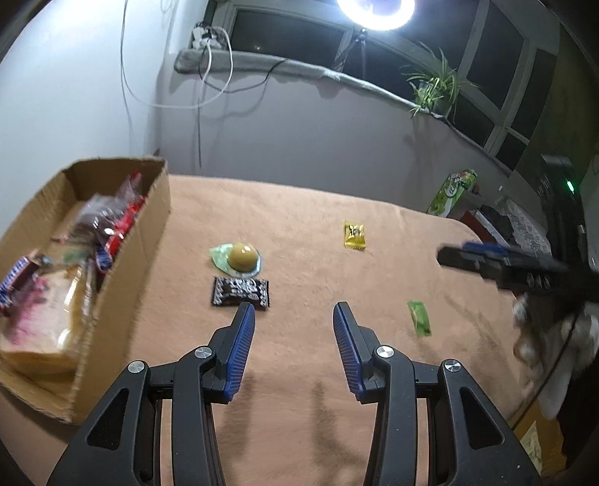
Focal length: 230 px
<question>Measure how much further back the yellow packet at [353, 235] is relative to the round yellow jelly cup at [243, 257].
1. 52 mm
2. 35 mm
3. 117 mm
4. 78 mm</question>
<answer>4.</answer>
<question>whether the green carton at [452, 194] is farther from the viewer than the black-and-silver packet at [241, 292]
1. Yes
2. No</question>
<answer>1.</answer>
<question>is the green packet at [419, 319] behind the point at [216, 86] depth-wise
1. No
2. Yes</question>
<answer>1.</answer>
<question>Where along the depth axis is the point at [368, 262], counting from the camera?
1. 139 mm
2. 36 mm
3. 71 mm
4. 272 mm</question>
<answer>4.</answer>
